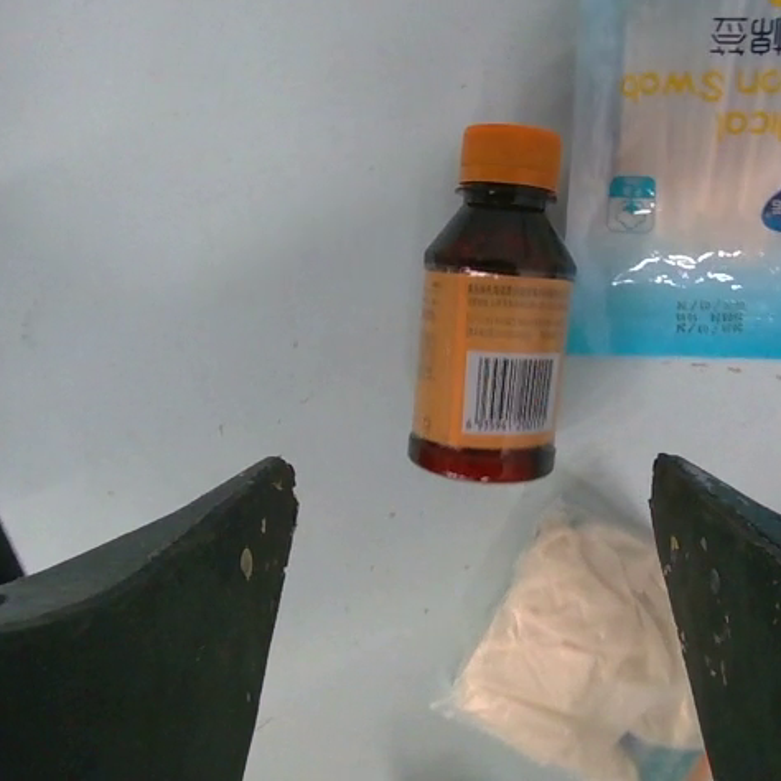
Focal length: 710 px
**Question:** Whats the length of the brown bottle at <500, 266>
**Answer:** around 3.8 inches

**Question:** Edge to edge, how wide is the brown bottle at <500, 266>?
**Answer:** around 1.6 inches

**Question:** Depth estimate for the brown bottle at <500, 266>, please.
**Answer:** around 7.5 inches

